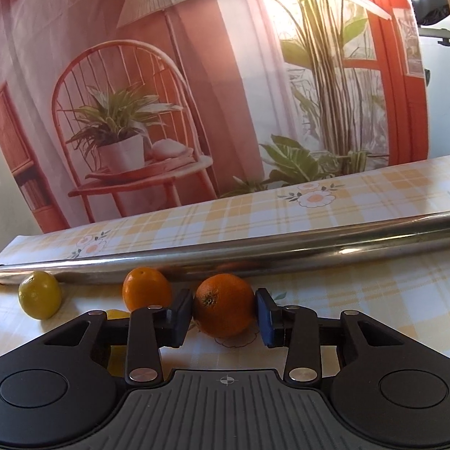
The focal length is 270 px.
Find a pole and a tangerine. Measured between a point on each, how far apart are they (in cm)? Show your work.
Pole: at (308, 250), depth ≈ 17.9 cm
Tangerine: at (224, 304), depth ≈ 12.5 cm
Gap across the image ≈ 6.1 cm
Depth gap = 17.9 − 12.5 = 5.4 cm
Straight-line distance = √(gap across the image² + depth gap²) = √(6.1² + 5.4²) = 8.1 cm
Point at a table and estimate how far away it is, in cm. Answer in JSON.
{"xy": [418, 304], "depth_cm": 13.4}
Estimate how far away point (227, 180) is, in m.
0.645
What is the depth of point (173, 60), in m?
0.489
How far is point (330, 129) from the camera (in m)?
0.511
